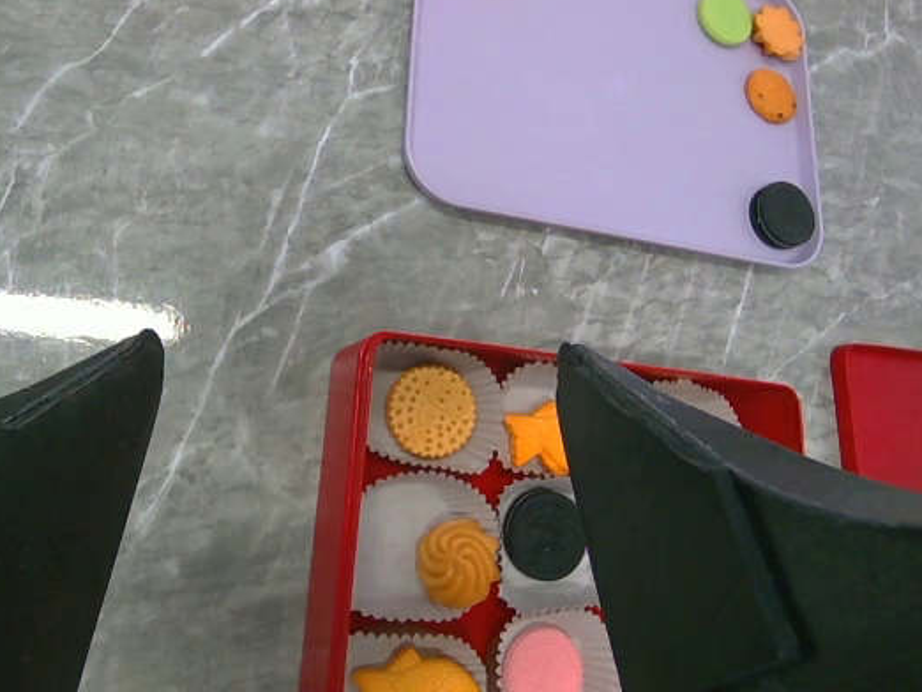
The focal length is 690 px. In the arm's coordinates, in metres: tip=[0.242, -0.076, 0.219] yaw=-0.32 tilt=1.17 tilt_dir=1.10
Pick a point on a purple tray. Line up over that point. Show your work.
Purple tray: at (573, 101)
Going straight down, the gripper lands at: (233, 413)
Offset right in the picture ≈ 0.200 m
Offset up in the picture ≈ 0.203 m
Picture right, in the arm's axes = (cos(yaw), sin(yaw)) = (cos(-0.32), sin(-0.32)) = (0.949, -0.315)
Picture up, in the arm's axes = (-sin(yaw), cos(yaw)) = (0.315, 0.949)
Move = offset right · picture right + offset up · picture up = 0.200 · (0.949, -0.315) + 0.203 · (0.315, 0.949) = (0.254, 0.130) m
Goal = tip + move = (0.242, -0.076) + (0.254, 0.130) = (0.496, 0.054) m
Distance to move = √(0.254² + 0.130²) = 0.285 m
Lined up before the move (within 0.02 m)? 0.285 ≥ 0.02, so no
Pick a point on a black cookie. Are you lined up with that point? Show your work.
Black cookie: at (546, 546)
Going straight down, the gripper lands at: (233, 413)
Offset right in the picture ≈ 0.164 m
Offset up in the picture ≈ -0.065 m
Picture right, in the arm's axes = (cos(yaw), sin(yaw)) = (cos(-0.32), sin(-0.32)) = (0.949, -0.315)
Picture up, in the arm's axes = (-sin(yaw), cos(yaw)) = (0.315, 0.949)
Move = offset right · picture right + offset up · picture up = 0.164 · (0.949, -0.315) + (-0.065) · (0.315, 0.949) = (0.135, -0.113) m
Goal = tip + move = (0.242, -0.076) + (0.135, -0.113) = (0.377, -0.189) m
Distance to move = √(0.135² + (-0.113)²) = 0.176 m
Lined up (within 0.02 m)? 0.176 ≥ 0.02, so no
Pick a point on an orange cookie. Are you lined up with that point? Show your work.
Orange cookie: at (431, 408)
Going straight down, the gripper lands at: (233, 413)
Offset right in the picture ≈ 0.099 m
Offset up in the picture ≈ 0.004 m
Picture right, in the arm's axes = (cos(yaw), sin(yaw)) = (cos(-0.32), sin(-0.32)) = (0.949, -0.315)
Picture up, in the arm's axes = (-sin(yaw), cos(yaw)) = (0.315, 0.949)
Move = offset right · picture right + offset up · picture up = 0.099 · (0.949, -0.315) + 0.004 · (0.315, 0.949) = (0.095, -0.027) m
Goal = tip + move = (0.242, -0.076) + (0.095, -0.027) = (0.337, -0.103) m
Distance to move = √(0.095² + (-0.027)²) = 0.099 m
Lined up (within 0.02 m)? 0.099 ≥ 0.02, so no
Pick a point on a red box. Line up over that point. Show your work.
Red box: at (769, 408)
Going straight down, the gripper lands at: (233, 413)
Offset right in the picture ≈ 0.288 m
Offset up in the picture ≈ 0.008 m
Picture right, in the arm's axes = (cos(yaw), sin(yaw)) = (cos(-0.32), sin(-0.32)) = (0.949, -0.315)
Picture up, in the arm's axes = (-sin(yaw), cos(yaw)) = (0.315, 0.949)
Move = offset right · picture right + offset up · picture up = 0.288 · (0.949, -0.315) + 0.008 · (0.315, 0.949) = (0.276, -0.083) m
Goal = tip + move = (0.242, -0.076) + (0.276, -0.083) = (0.518, -0.159) m
Distance to move = √(0.276² + (-0.083)²) = 0.288 m
Lined up before the move (within 0.02 m)? 0.288 ≥ 0.02, so no
